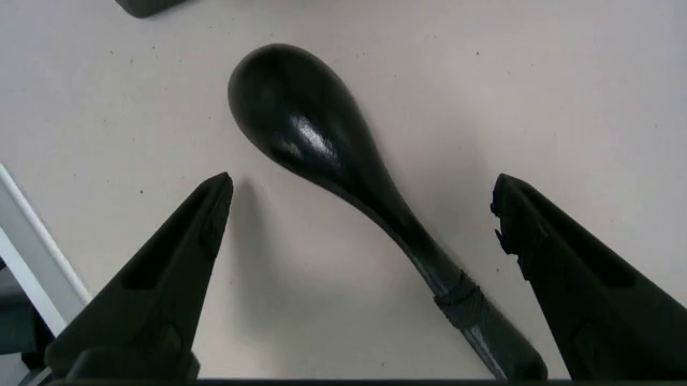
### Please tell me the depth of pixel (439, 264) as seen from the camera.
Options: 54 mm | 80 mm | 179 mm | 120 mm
120 mm

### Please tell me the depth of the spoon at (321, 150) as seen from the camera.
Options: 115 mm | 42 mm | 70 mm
115 mm

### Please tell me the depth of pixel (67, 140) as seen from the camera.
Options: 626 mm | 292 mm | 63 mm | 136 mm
136 mm

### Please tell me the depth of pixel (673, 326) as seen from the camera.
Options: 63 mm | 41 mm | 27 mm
63 mm

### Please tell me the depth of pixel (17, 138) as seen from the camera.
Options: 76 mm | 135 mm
135 mm

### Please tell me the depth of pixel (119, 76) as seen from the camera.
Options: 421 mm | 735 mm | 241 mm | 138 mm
138 mm

